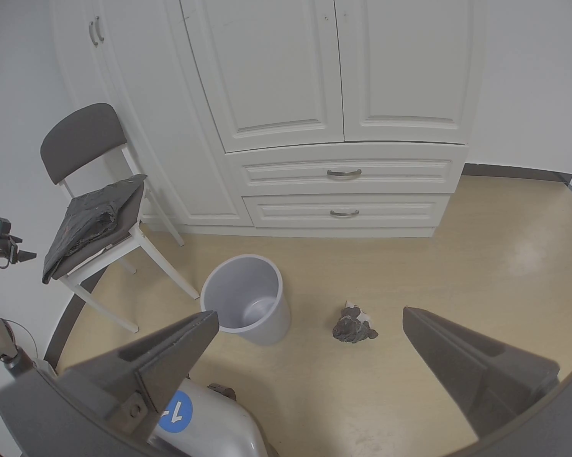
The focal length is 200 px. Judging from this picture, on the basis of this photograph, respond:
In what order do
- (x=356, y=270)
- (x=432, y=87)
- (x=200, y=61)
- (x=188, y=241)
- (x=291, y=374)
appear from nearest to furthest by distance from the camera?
1. (x=432, y=87)
2. (x=200, y=61)
3. (x=291, y=374)
4. (x=356, y=270)
5. (x=188, y=241)

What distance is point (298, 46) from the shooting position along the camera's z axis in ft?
1.212

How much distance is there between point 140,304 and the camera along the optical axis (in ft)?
2.632

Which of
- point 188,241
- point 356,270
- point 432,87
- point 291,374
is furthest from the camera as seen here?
point 188,241

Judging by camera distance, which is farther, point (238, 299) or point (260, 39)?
point (238, 299)

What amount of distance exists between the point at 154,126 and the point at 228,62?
0.386 metres

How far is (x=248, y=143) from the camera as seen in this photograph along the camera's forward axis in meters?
0.603

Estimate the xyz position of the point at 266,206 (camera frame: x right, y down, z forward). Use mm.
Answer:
(-81, -88, 798)

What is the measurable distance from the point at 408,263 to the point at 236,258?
2.094 feet

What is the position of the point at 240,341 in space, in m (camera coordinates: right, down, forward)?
(-0.161, 0.391, 0.635)

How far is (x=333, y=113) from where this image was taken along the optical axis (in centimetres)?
48.1

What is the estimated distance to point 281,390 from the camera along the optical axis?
1.644 feet

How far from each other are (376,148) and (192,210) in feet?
2.753

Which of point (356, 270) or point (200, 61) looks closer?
point (200, 61)

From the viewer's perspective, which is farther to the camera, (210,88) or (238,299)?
(238,299)

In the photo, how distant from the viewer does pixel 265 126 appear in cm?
55.2

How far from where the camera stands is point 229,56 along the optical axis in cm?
41.3

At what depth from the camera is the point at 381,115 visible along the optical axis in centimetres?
45.1

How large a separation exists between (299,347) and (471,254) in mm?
788

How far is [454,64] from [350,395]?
933 millimetres

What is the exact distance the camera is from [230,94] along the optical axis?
49.5 cm

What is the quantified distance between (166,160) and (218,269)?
1.673ft

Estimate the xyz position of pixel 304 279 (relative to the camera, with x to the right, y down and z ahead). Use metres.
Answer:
(0.068, 0.199, 0.758)
